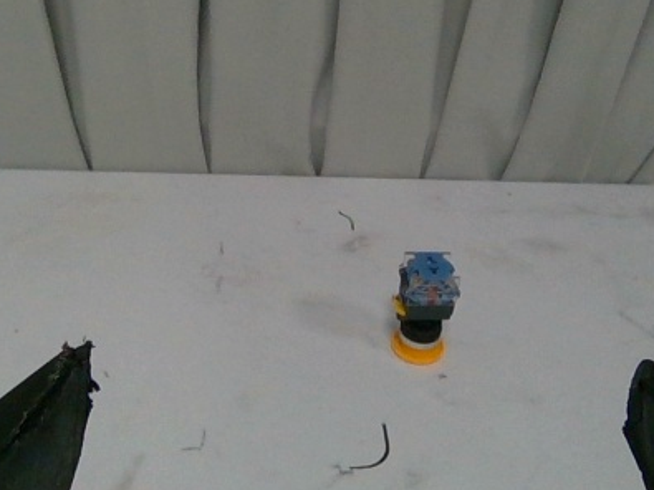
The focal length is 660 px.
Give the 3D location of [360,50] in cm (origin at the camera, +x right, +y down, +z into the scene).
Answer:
(2.9, -17.5, 59.0)

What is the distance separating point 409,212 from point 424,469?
11.78 inches

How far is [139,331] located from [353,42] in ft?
1.019

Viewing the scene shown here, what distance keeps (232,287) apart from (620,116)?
41.8cm

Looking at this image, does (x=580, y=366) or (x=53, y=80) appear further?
(x=53, y=80)

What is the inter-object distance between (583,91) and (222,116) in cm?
34.4

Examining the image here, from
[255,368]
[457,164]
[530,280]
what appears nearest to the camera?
[255,368]

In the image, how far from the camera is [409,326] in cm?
46.0

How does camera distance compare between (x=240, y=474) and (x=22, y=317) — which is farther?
(x=22, y=317)

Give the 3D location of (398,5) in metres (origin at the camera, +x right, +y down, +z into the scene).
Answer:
(0.061, -0.207, 0.565)

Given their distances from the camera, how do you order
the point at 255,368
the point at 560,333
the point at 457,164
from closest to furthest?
the point at 255,368 < the point at 560,333 < the point at 457,164

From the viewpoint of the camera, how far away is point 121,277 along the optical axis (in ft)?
1.741

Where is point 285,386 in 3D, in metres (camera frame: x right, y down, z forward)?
(-0.028, 0.094, 0.444)

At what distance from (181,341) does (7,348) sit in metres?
0.121

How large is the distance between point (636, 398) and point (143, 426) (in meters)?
0.354

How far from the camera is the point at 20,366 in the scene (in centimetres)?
44.1

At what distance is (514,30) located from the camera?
1.950 ft

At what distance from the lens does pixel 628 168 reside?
2.326ft

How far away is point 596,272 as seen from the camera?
582mm

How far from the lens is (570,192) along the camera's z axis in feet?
2.302

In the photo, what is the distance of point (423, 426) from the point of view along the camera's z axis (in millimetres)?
425

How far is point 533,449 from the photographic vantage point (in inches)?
16.38

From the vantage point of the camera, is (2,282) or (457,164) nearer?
(2,282)
